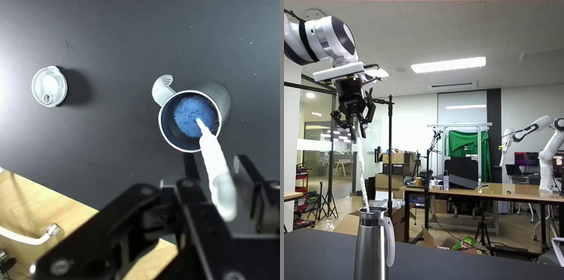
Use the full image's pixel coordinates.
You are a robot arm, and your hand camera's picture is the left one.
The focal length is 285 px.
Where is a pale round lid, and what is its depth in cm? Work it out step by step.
Pixel: (49, 86)
Edge pixels: (40, 69), (58, 105)
Size in the image = sqrt((58 - 40)^2 + (105 - 69)^2) = 40 px
Actual size: about 9.3 cm
Distance from the camera = focal length * actual size / size in the image = 285 * 9.3 / 40 = 66.3 cm
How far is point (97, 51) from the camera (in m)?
0.635
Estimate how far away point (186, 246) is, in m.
0.098
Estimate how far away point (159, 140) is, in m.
0.647
